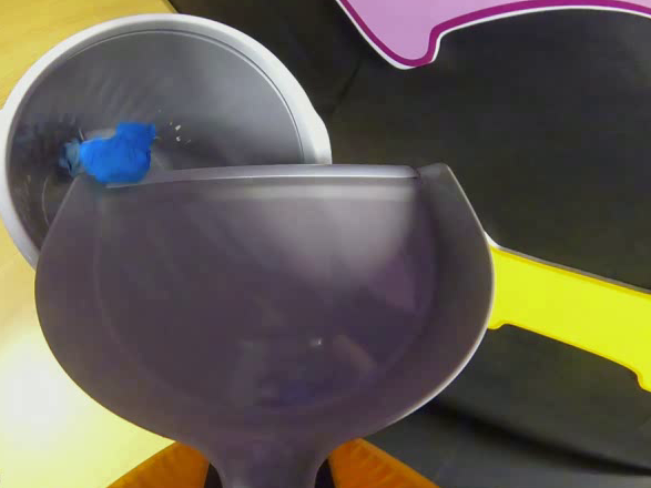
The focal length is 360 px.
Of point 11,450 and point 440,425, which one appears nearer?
point 11,450

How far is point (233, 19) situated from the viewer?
1.008 ft

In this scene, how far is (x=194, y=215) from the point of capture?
0.177 metres

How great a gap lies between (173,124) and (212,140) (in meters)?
0.040

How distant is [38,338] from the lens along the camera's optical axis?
0.972 feet

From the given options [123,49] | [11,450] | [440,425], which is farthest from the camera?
[440,425]

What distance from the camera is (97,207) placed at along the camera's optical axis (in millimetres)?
166

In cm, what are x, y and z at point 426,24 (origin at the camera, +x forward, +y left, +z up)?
(19.4, -7.7, 17.1)

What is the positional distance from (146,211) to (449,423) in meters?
0.628

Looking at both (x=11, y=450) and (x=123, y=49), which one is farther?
(x=11, y=450)

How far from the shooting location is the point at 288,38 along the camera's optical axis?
0.939 ft

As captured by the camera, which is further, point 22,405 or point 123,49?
point 22,405

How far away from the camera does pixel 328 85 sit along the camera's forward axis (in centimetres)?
30.5

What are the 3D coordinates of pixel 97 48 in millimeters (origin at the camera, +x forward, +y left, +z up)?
(172, 147, 161)

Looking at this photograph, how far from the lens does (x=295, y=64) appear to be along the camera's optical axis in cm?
31.0

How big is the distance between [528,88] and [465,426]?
23.72 inches

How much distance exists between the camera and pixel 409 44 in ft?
0.710

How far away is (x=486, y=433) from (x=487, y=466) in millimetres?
90

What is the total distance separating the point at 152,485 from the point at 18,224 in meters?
0.159

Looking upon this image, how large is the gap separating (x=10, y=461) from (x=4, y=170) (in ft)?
1.483

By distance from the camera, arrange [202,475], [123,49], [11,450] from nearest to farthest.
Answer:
[202,475] → [123,49] → [11,450]

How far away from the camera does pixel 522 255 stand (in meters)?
0.270

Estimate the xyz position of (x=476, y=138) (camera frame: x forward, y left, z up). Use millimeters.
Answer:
(241, -116, 91)
